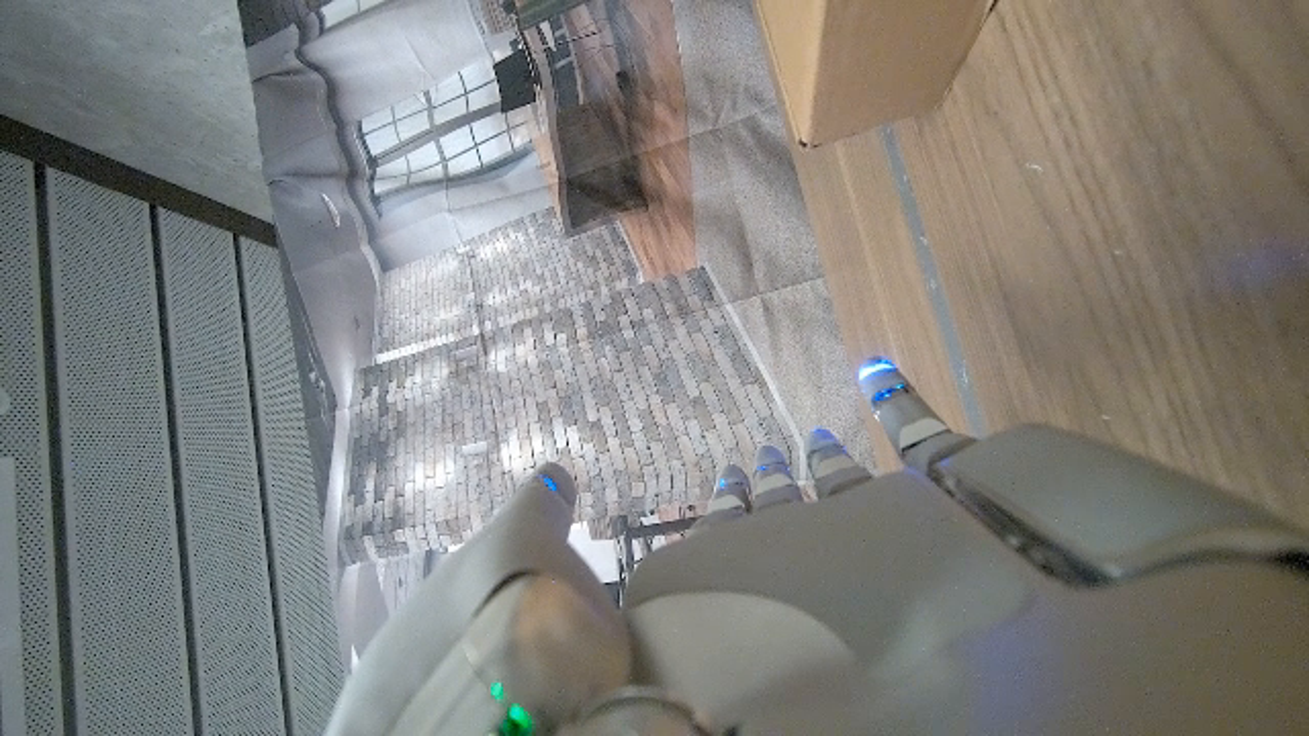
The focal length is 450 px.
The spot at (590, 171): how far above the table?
25.2 cm
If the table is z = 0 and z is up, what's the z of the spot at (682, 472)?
22.2 cm
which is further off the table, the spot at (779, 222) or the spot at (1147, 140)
the spot at (779, 222)
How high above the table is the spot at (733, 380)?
13.0 cm
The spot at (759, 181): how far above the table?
4.0 cm
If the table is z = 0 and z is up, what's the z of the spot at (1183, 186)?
0.0 cm
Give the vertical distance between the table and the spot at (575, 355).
33.2 cm
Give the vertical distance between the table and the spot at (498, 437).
47.4 cm
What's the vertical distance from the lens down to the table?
11.0 cm
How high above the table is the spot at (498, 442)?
47.5 cm
